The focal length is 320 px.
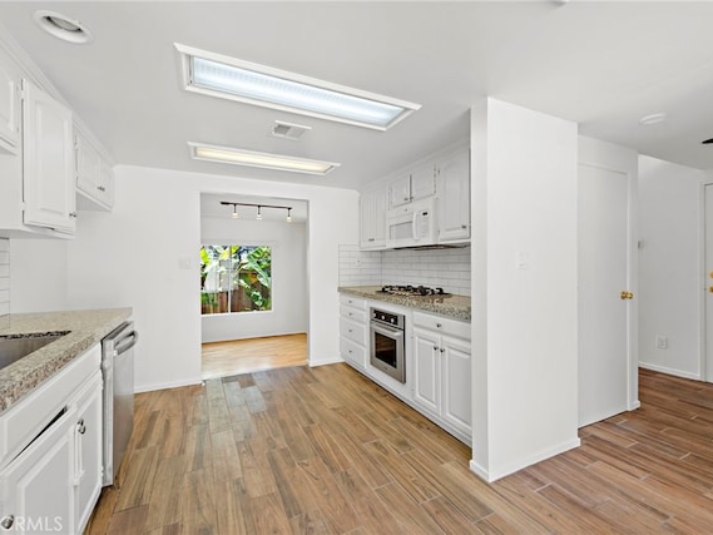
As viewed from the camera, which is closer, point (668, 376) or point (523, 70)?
point (523, 70)

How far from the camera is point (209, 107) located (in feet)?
6.49

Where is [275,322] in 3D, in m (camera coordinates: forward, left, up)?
(5.96, 1.53, -1.03)

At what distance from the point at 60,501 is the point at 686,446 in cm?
357

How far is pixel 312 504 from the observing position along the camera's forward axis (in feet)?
5.62

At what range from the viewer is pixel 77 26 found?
4.26 ft

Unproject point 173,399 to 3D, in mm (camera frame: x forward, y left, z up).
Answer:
(3015, 1747, -1252)

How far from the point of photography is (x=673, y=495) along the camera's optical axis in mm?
1820

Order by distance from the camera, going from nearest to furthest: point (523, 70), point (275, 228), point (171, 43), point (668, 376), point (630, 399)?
point (171, 43)
point (523, 70)
point (630, 399)
point (668, 376)
point (275, 228)

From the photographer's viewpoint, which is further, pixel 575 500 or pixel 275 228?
pixel 275 228

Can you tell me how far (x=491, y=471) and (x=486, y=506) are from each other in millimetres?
235

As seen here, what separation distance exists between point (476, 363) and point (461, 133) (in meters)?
1.68

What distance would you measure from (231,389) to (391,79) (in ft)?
10.2

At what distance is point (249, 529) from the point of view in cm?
154

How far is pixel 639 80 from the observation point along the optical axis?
1.78m

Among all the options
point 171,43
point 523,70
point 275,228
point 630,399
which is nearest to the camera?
point 171,43

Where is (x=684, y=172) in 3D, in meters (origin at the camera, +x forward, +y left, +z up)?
(3.63, -3.55, 1.03)

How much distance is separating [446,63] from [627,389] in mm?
3012

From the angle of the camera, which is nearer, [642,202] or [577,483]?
[577,483]

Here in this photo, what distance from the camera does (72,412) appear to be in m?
1.29

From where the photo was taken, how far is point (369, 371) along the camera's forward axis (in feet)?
11.6

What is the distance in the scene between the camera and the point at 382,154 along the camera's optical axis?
9.66 feet

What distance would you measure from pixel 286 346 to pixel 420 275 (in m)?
2.60
